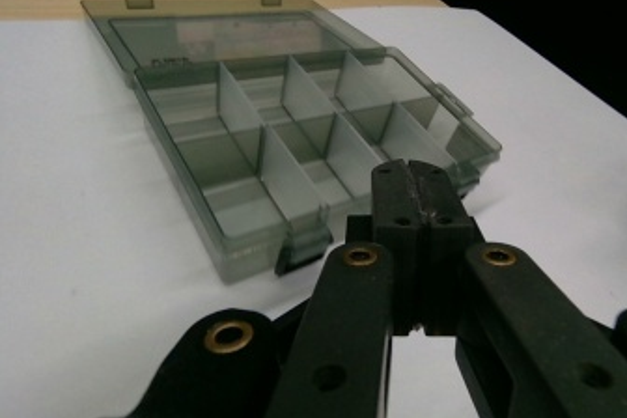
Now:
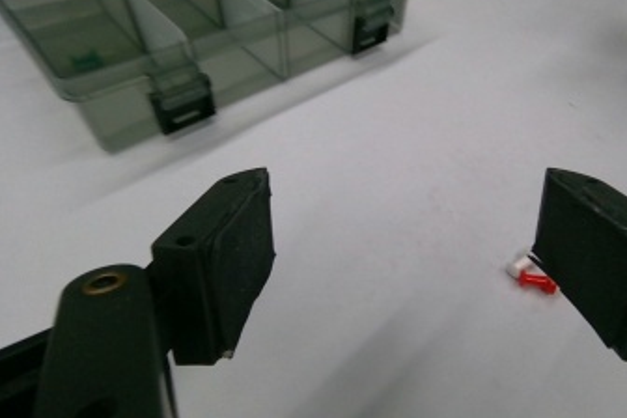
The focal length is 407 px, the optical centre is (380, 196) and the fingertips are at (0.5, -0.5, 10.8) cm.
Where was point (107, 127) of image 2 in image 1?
[235, 271]
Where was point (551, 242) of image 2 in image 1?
out of view
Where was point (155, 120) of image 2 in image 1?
[274, 266]
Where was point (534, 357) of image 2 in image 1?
out of view
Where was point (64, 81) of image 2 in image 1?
[226, 239]
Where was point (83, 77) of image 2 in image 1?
[240, 237]
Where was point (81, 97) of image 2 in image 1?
[233, 253]
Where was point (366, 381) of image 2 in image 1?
out of view
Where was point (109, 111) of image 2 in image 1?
[245, 259]
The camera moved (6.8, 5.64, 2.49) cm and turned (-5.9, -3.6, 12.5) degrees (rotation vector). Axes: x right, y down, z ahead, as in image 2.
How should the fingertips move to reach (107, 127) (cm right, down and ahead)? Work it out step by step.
In image 1: (235, 271)
Lens distortion: small
Without the rotation = (235, 271) rotated by (5.9, 3.6, -12.5) degrees = (280, 253)
Shift in x = 280 - 107 = 173 px
Pixels from centre = 280 - 380 = -100 px
Depth = (focal length * move right - pixels from centre * move ahead) / shift = (407 * 6.8 - (-100) * 2.49) / 173 = (2767.6 - (-249)) / 173 = 3016.6 / 173 = 17.4 cm
Right of the camera ~ -11.8 cm
Down from the camera ~ -3.0 cm
From the fingertips = (right, down, depth) - fingertips = (-11.8, -3.0, 17.4) - (0.5, -0.5, 10.8) = (-12.3, -2.5, 6.6) cm
If I closed now, would that point be between the fingertips? no
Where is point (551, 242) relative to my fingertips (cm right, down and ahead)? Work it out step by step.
In image 1: out of view, so can't triangulate
Depth ~ 9.9 cm
Right of the camera = (x - centre x) * depth / focal length = (551 - 380) * 9.9 / 407 = 4.2 cm
Down from the camera = (y - centre y) * depth / focal length = (242 - 196) * 9.9 / 407 = 1.1 cm
From the fingertips = (right, down, depth) - fingertips = (4.2, 1.1, 9.9) - (0.5, -0.5, 10.8) = (3.7, 1.6, -0.9) cm
If I closed now, would that point be between the fingertips? maybe
